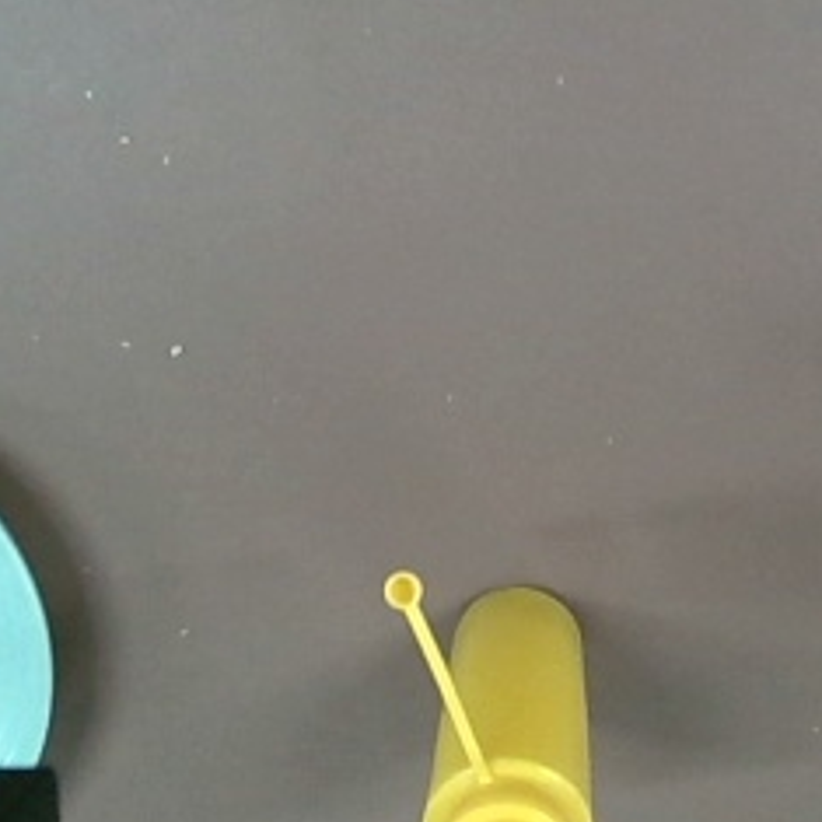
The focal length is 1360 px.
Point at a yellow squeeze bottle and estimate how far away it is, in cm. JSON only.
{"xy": [501, 757], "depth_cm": 37.5}
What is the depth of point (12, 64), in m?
0.474
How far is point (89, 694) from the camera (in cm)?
50.9
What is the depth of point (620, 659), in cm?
50.8
